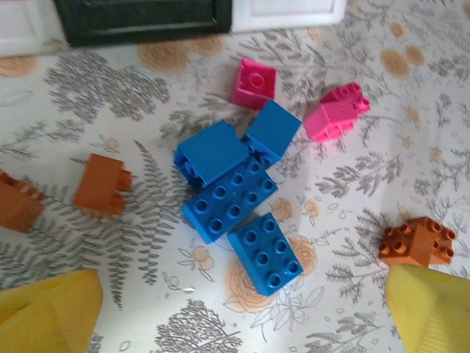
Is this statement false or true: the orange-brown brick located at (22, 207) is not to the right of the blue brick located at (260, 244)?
True
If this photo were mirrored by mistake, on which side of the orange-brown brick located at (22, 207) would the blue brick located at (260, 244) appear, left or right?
Left
